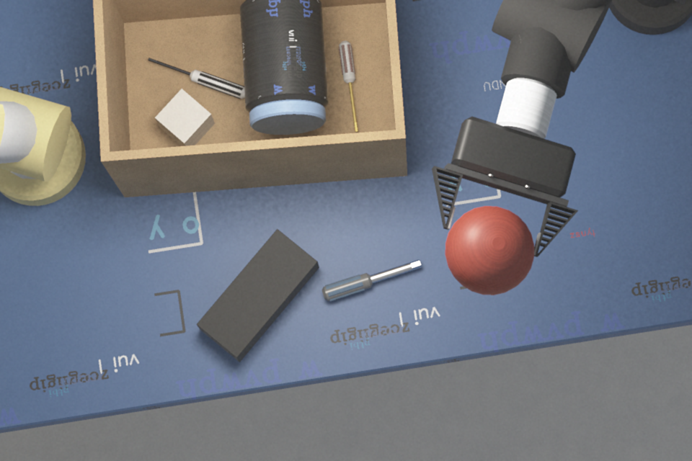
Find the distance between the block at (258, 295) and the camera. Use feet.

Maybe 7.4 feet.

camera to the jar at (284, 65) distance pls
Use feet.

The camera is 7.2 feet from the jar at (284, 65).

Estimate depth: the screwdriver at (364, 282). Use feet.

Roughly 7.5 feet from the viewpoint.

